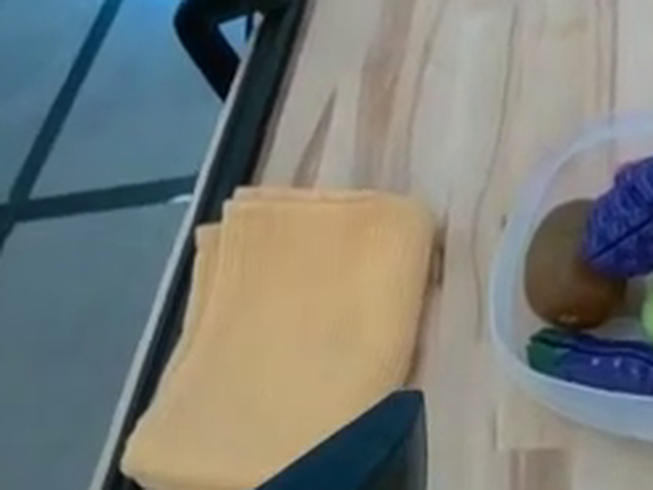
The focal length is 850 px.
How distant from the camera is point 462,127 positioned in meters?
0.537

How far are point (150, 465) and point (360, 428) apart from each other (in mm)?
355

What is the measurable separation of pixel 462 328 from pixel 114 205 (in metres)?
1.761

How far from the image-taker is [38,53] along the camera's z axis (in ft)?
9.054

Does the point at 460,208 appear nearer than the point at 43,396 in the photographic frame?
Yes

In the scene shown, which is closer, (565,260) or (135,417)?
(565,260)

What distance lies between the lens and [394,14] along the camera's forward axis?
2.100 feet

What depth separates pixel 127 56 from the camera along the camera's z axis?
252.5cm

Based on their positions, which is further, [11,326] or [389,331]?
[11,326]

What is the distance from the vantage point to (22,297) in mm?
2047

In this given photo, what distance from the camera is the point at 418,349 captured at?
0.452m

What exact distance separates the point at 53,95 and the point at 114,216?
2.124 feet

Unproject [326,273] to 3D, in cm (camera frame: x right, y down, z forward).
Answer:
(0.2, 1.6, 47.6)

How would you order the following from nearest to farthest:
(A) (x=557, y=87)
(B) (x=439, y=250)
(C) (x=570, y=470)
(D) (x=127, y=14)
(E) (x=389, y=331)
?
(C) (x=570, y=470) < (E) (x=389, y=331) < (B) (x=439, y=250) < (A) (x=557, y=87) < (D) (x=127, y=14)

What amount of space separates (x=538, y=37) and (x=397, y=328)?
0.784 ft

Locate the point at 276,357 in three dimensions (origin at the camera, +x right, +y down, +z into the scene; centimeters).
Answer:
(-2.4, 5.9, 45.6)

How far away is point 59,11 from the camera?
287.9 cm

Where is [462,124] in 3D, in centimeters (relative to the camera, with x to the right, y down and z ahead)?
(8.8, -7.7, 53.9)

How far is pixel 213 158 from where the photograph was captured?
599mm

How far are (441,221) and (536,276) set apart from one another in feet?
0.381

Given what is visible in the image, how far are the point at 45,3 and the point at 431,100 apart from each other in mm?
2653

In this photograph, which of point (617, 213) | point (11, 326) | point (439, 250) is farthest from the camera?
point (11, 326)

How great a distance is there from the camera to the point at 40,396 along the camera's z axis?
5.983 feet
